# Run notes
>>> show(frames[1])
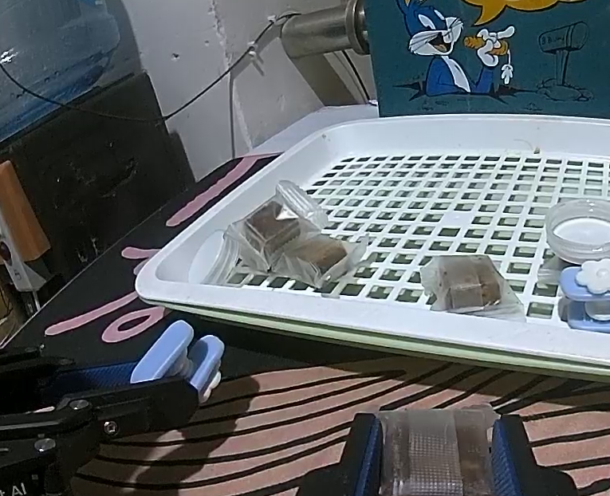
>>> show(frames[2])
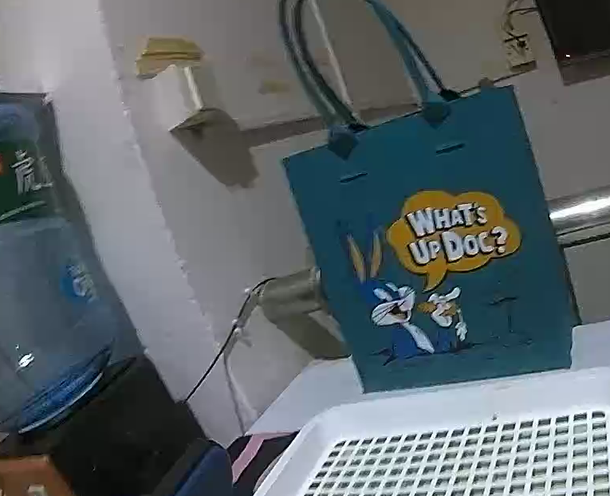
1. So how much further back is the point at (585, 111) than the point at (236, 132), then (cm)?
55.3 cm
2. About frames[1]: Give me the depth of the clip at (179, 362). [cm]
18.4 cm
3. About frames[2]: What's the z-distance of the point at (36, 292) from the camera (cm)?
51.9 cm
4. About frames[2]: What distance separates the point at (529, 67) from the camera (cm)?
138.0 cm
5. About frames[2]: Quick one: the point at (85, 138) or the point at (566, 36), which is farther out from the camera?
the point at (566, 36)
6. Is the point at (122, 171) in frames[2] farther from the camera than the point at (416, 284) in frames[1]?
yes
